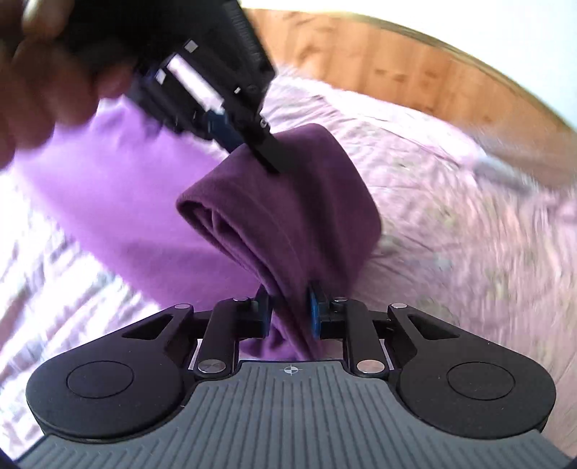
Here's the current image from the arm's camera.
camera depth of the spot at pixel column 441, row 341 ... 6.1 cm.
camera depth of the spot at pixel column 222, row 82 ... 12.2 cm.
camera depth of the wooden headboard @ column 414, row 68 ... 45.8 cm.
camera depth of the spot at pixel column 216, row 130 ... 16.9 cm.
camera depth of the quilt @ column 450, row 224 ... 29.8 cm.
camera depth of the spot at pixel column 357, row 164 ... 35.8 cm.
